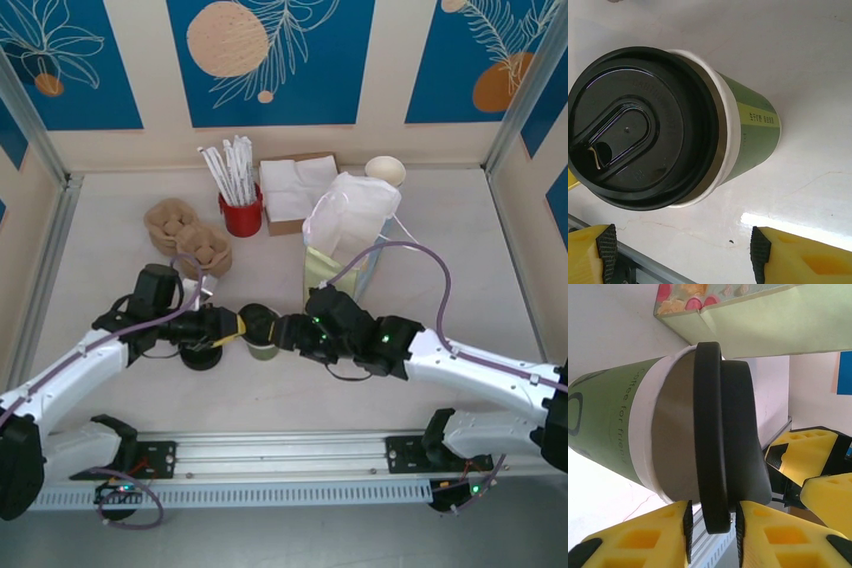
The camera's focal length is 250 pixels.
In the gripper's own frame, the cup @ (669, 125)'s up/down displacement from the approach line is 0.034 m up.
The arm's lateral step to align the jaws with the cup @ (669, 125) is 0.006 m left.
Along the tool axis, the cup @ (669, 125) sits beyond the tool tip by 0.030 m.
